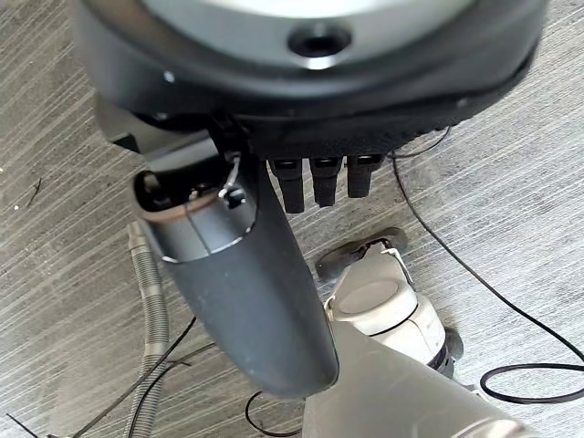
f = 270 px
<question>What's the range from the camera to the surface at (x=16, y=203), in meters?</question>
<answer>Maybe 0.726m.</answer>
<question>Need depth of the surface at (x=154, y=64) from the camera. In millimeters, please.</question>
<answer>46mm, roughly.</answer>
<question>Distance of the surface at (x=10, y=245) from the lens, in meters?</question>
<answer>It's about 0.755m away.</answer>
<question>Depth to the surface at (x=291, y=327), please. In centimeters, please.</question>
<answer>I'd estimate 9.0cm.</answer>
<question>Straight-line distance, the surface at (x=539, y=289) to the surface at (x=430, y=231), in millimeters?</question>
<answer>The distance is about 261mm.</answer>
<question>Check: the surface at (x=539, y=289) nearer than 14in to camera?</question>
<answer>no</answer>
